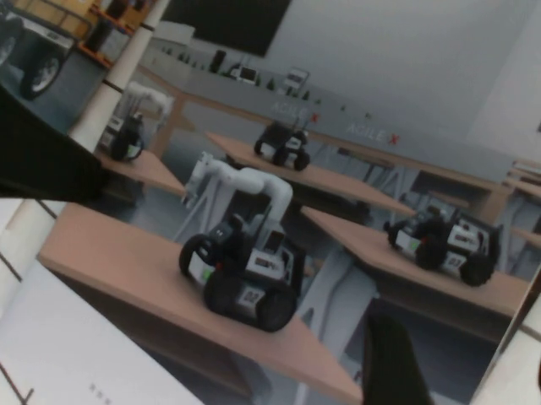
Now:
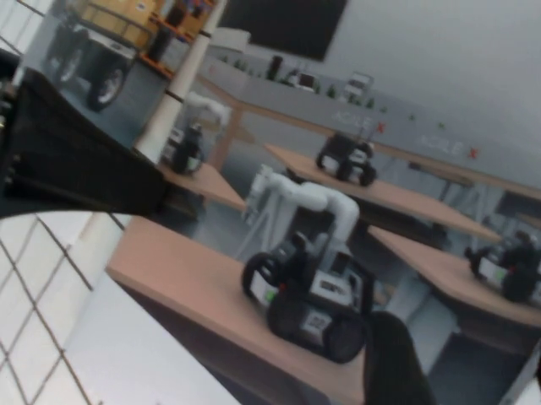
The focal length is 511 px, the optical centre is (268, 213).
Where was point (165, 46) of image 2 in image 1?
[104, 37]
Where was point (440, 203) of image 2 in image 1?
[364, 184]
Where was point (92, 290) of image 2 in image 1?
[21, 279]
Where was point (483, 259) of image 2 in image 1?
[399, 232]
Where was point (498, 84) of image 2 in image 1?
[417, 81]
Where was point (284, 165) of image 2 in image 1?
[224, 152]
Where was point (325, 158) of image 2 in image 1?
[263, 145]
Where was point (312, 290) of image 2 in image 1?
[247, 267]
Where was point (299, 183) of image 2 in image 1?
[238, 168]
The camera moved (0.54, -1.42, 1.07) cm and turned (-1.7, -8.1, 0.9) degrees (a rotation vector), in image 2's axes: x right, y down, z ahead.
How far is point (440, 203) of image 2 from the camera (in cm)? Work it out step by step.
Same point in image 1: (364, 184)
Lens distortion: small
With the camera's turn undone = (364, 184) rotated by (1.7, 8.1, -0.9) degrees = (441, 165)
Shift in y = 165 - 203 = -38 px
Pixels from centre = 165 - 213 = -48 px
Depth = (focal length · move down - pixels from centre · move ahead) / shift = (511 · (-1.42) - (-48) · 1.07) / (-38) = (-725.62 - (-51.36)) / (-38) = -674.26 / (-38) = 17.7 cm
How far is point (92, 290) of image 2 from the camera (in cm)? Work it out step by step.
Same point in image 1: (21, 279)
Lens distortion: small
With the camera's turn undone = (21, 279) rotated by (1.7, 8.1, -0.9) degrees = (106, 264)
Shift in y = 264 - 290 = -26 px
Pixels from centre = 264 - 213 = 51 px
Depth = (focal length · move down - pixels from centre · move ahead) / shift = (511 · (-1.42) - 51 · 1.07) / (-26) = (-725.62 - 54.57) / (-26) = -780.19 / (-26) = 30.0 cm
